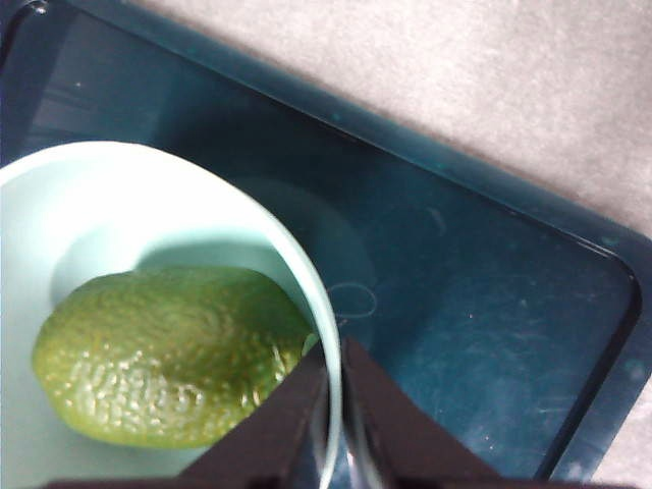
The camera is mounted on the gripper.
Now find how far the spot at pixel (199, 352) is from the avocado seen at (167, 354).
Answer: That's roughly 0.8 cm.
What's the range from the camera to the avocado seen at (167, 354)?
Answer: The camera is 11.8 cm from the avocado seen at (167, 354).
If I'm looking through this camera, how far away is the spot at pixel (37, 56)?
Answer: Approximately 17.7 cm.
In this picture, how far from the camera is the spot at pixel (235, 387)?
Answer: It's roughly 12.1 cm from the lens.
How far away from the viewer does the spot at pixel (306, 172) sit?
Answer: 16.5 cm.
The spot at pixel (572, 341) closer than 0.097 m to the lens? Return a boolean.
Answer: False
